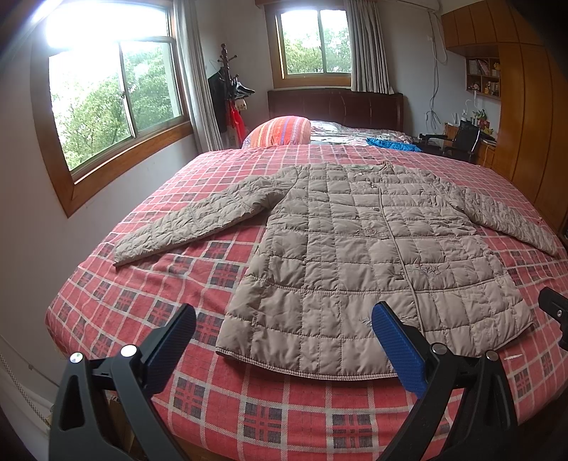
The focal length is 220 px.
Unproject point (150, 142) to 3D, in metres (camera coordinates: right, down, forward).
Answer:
(-1.006, -0.753, 1.306)

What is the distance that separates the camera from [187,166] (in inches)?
32.24

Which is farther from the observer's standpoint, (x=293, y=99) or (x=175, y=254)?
(x=293, y=99)

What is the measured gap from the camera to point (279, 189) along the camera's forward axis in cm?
52.7

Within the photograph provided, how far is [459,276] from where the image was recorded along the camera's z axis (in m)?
0.279

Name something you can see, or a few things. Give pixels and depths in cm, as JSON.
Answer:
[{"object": "quilted coat", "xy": [355, 255], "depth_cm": 34.9}, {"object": "bed", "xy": [149, 290], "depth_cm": 32.0}]

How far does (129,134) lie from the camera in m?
1.173

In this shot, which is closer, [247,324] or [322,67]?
[247,324]

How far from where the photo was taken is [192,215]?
48.2 centimetres

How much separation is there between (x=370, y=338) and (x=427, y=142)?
8.902 feet

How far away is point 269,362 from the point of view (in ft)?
0.719

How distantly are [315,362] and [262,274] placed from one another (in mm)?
151

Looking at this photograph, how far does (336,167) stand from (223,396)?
619mm

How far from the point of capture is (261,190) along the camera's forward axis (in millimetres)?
521

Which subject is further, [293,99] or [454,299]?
[293,99]

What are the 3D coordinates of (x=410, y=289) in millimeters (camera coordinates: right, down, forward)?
(189, 72, 281)

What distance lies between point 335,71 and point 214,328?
304.2 centimetres

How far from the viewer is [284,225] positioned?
1.374 ft
